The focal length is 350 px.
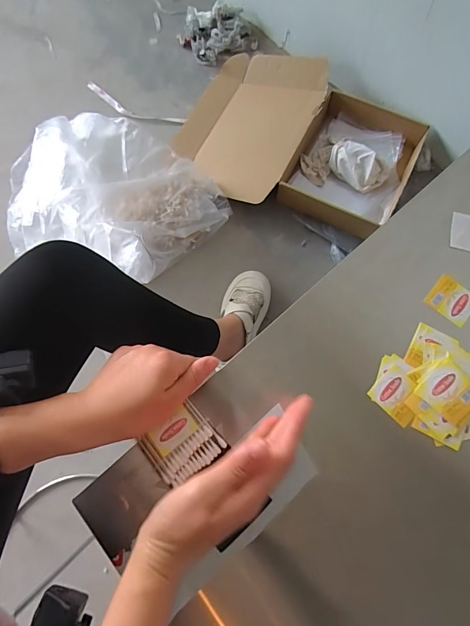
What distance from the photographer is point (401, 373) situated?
1.110 feet

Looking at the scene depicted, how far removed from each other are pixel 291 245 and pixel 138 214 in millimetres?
372

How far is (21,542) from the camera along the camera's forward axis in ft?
2.334

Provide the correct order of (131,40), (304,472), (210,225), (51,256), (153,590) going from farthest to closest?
(131,40) → (210,225) → (51,256) → (304,472) → (153,590)

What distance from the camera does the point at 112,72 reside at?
968mm

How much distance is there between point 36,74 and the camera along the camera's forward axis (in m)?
0.933

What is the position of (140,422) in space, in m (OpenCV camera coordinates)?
(-0.078, 0.090, 0.295)

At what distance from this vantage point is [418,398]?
1.084ft

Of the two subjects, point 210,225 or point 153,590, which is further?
point 210,225

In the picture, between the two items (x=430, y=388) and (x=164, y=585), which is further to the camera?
(x=430, y=388)

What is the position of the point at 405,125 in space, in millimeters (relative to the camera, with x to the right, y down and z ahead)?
(432, -478, 876)

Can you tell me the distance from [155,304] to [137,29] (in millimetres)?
963

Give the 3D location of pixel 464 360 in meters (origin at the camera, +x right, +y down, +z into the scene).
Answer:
(0.217, 0.045, 0.338)

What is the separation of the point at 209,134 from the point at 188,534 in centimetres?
93.2

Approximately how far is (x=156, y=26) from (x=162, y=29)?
16 mm

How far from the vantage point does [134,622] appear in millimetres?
228

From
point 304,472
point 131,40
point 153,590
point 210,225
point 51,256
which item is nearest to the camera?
point 153,590

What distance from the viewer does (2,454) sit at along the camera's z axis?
258 millimetres

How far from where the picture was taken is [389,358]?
13.47 inches

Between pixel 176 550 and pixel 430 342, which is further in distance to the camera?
pixel 430 342

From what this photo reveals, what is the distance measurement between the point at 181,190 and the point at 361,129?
0.517m

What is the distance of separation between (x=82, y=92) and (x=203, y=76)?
34.7cm

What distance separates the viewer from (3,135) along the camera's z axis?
929mm
